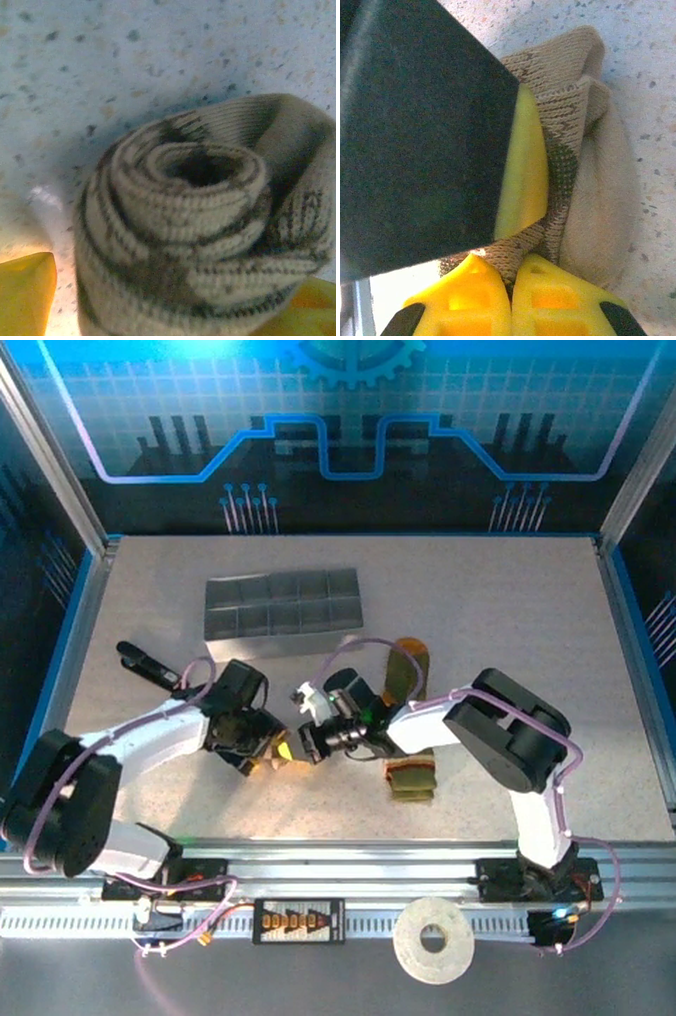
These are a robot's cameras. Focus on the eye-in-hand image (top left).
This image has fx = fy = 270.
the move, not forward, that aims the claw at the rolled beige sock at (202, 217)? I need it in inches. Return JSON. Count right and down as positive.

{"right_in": 0.5, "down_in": -1.6}

